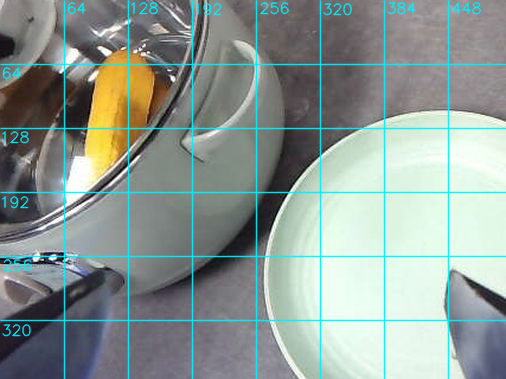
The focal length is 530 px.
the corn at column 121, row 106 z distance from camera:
40 centimeters
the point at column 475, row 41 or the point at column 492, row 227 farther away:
The point at column 475, row 41
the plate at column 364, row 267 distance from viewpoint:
35 centimeters
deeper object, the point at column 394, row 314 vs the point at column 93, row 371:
The point at column 93, row 371
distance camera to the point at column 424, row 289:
33 centimeters
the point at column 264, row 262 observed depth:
36 centimeters
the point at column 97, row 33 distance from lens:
46 centimeters
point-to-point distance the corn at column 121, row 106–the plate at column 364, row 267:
21 centimeters
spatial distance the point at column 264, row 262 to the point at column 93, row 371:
17 centimeters
